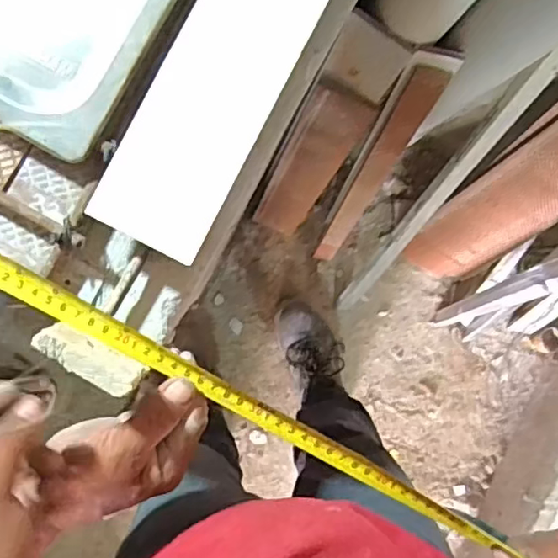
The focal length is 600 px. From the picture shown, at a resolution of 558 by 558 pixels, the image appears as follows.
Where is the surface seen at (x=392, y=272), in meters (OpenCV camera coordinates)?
(0.245, -0.015, 1.295)

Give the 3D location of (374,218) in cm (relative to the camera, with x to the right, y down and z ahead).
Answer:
(20.4, -12.9, 128.0)

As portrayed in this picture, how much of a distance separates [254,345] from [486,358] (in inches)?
19.91

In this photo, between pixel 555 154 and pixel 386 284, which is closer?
pixel 555 154

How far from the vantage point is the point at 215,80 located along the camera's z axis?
1.216ft

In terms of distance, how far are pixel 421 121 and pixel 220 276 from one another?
2.045 ft

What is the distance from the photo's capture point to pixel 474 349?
53.04 inches

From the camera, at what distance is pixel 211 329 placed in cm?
125.2

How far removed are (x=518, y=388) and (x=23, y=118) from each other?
1.243 metres

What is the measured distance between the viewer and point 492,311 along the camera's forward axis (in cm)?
126.7

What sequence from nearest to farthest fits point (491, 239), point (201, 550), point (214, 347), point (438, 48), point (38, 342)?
point (38, 342) < point (201, 550) < point (438, 48) < point (491, 239) < point (214, 347)

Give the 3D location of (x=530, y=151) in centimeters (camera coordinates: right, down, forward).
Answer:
(36.1, -18.3, 86.5)

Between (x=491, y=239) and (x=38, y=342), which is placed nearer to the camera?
(x=38, y=342)

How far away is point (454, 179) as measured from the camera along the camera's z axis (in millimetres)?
862

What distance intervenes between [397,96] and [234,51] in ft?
1.306

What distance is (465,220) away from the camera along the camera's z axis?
107.8 centimetres

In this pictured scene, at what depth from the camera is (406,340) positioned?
1303mm

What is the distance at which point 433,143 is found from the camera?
4.120 ft

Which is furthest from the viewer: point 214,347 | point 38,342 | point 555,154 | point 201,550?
point 214,347

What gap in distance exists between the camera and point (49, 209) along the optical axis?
38.6 cm

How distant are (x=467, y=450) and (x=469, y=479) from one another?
60 mm

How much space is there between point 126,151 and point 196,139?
43 mm

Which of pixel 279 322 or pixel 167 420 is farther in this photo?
pixel 279 322
